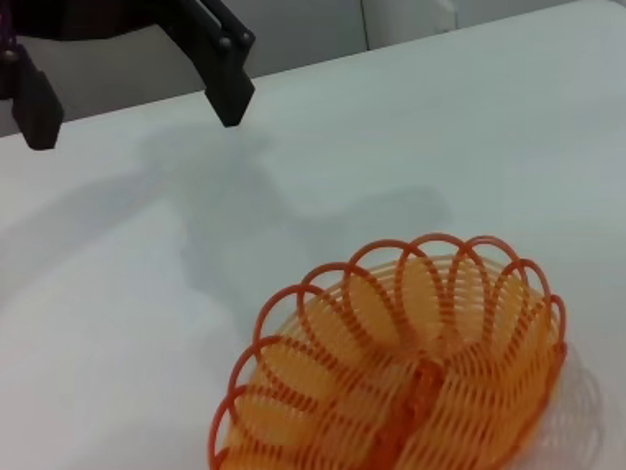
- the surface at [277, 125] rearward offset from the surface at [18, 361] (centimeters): 18.1
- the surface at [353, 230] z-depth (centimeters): 59.2
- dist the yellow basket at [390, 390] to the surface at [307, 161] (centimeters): 24.1
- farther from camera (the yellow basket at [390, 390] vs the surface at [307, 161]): surface at [307, 161]
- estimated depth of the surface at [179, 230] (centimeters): 61.7
